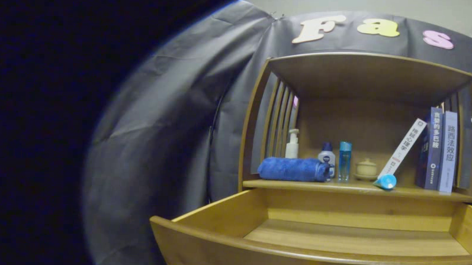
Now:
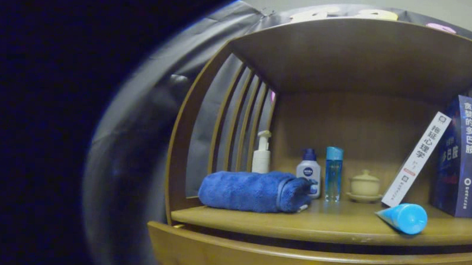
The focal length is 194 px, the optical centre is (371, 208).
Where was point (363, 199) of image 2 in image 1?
[365, 177]
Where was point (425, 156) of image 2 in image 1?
[407, 149]
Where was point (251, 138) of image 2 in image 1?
[284, 134]
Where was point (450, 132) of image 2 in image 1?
[425, 132]
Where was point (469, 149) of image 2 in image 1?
[435, 145]
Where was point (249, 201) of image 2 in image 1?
[297, 174]
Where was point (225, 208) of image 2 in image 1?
[279, 179]
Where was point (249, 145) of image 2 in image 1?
[283, 139]
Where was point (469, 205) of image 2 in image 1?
[435, 181]
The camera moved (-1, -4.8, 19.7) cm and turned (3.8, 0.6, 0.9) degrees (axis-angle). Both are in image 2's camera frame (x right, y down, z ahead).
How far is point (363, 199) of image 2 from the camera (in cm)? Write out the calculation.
Same point in image 1: (365, 177)
Lens distortion: too large to triangulate
Estimated depth ≈ 43.3 cm
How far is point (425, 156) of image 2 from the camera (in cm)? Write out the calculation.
Same point in image 1: (407, 149)
Lens distortion: too large to triangulate
Estimated depth ≈ 35.6 cm
